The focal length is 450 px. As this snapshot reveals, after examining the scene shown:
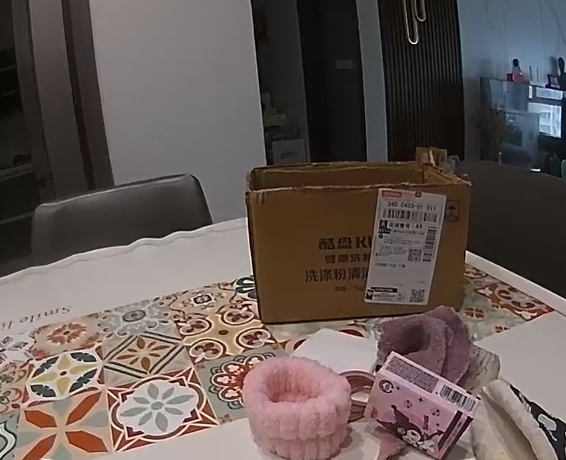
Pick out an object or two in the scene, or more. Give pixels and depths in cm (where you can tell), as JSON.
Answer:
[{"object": "pink printed carton", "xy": [422, 417], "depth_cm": 26.6}, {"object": "fluffy pink terry band", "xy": [298, 419]}, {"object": "mauve fleece cloth", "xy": [427, 338], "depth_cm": 34.2}, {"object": "open brown cardboard box", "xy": [356, 243], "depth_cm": 45.3}]

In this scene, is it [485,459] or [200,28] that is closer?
[485,459]

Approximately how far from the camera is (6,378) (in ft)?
1.33

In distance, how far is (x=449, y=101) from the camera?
2.88 meters

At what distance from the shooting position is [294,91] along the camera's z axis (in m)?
3.93

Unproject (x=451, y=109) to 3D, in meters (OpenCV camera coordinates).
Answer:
(1.144, -0.873, 2.901)

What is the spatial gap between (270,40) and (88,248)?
12.291 ft

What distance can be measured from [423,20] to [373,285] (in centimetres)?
274.6

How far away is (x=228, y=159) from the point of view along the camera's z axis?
1694 millimetres

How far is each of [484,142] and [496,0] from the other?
1189 mm

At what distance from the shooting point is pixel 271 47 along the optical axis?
4.10 m

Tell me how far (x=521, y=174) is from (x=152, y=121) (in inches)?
49.25

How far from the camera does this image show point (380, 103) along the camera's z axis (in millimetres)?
2814

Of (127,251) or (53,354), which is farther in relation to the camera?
(127,251)

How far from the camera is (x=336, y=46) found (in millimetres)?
3282

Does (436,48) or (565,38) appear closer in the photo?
(436,48)

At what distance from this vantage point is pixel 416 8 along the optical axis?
8.463ft

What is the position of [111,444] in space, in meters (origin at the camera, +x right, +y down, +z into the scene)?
(-0.136, 0.164, 0.307)
